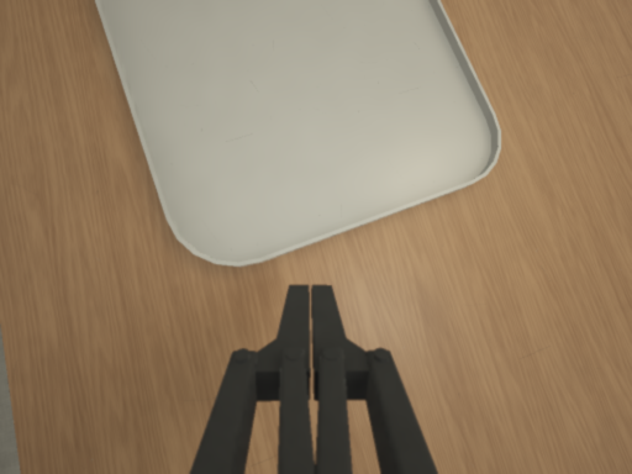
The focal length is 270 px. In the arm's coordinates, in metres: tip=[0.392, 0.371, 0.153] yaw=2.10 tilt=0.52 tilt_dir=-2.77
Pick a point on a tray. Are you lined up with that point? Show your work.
Tray: at (296, 115)
Where the gripper would land: (300, 291)
Gap right in the picture ≈ -0.005 m
Gap up in the picture ≈ 0.128 m
Picture right, in the arm's axes = (cos(yaw), sin(yaw)) = (cos(2.10), sin(2.10)) = (-0.505, 0.863)
Picture up, in the arm's axes = (-sin(yaw), cos(yaw)) = (-0.863, -0.505)
Move = gap right · picture right + gap up · picture up = -0.005 · (-0.505, 0.863) + 0.128 · (-0.863, -0.505) = (-0.108, -0.069) m
New position = tip + move = (0.392, 0.371) + (-0.108, -0.069) = (0.284, 0.302) m
Length of the move = √((-0.108)² + (-0.069)²) = 0.128 m
Lined up (within 0.02 m)? 0.128 ≥ 0.02, so no
